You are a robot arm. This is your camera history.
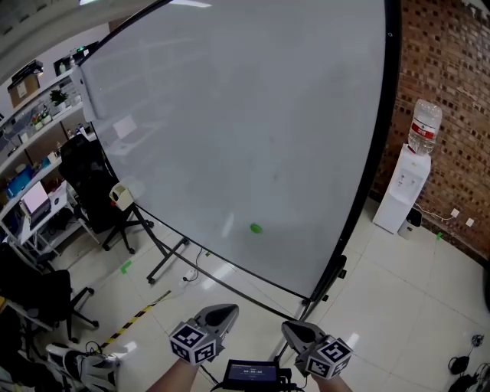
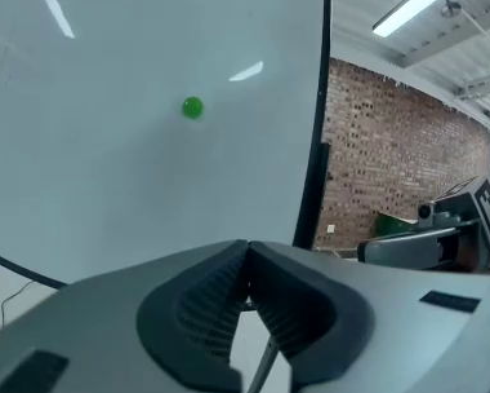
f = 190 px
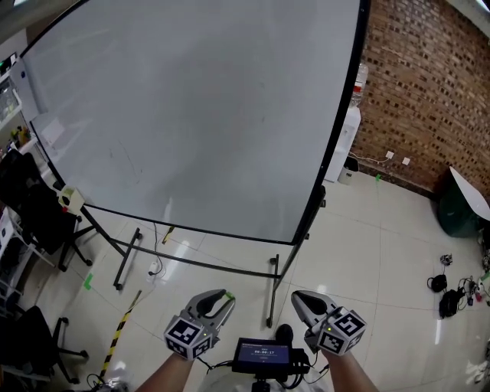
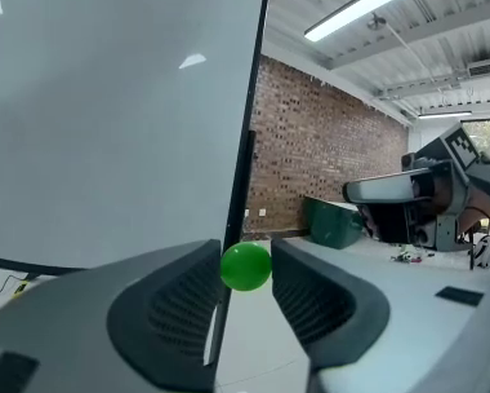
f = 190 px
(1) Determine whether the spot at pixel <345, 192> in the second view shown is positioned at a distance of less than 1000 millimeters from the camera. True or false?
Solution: False.
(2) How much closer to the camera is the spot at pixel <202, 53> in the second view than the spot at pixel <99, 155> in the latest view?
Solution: 61 millimeters.
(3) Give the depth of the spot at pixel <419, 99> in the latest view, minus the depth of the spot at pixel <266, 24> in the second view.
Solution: 3477 millimeters.
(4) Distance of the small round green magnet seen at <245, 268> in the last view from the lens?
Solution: ~116 millimeters.
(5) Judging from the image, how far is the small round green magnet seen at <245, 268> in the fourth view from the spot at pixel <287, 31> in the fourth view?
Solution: ~3720 millimeters.
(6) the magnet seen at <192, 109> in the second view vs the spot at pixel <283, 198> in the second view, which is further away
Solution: The spot at pixel <283, 198> in the second view.
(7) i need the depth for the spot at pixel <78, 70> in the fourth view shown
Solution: ~251 millimeters.
